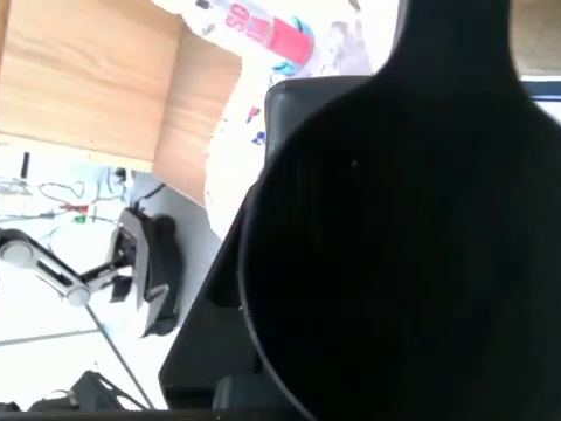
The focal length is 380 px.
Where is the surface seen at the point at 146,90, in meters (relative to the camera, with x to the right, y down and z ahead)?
(-0.241, -0.218, 0.704)

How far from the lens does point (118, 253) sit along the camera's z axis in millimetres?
2242

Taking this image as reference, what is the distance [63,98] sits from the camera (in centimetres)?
63.1

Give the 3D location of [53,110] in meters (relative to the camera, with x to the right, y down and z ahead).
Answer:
(-0.362, -0.160, 0.628)

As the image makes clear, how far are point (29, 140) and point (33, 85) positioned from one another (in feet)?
0.282

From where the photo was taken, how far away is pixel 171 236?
212.7 centimetres

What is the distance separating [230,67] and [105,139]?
0.938 feet

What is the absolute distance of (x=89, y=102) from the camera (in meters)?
0.654

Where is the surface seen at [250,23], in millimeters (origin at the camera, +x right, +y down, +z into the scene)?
(-27, -175, 358)

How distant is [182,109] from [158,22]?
0.526ft

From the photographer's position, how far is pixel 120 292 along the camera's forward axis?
2289mm

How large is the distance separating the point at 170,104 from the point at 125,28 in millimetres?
138

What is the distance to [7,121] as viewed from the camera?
0.595 m

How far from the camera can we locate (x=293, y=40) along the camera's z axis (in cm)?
38.7

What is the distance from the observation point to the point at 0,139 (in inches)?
23.58

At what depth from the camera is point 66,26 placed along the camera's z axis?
598 millimetres
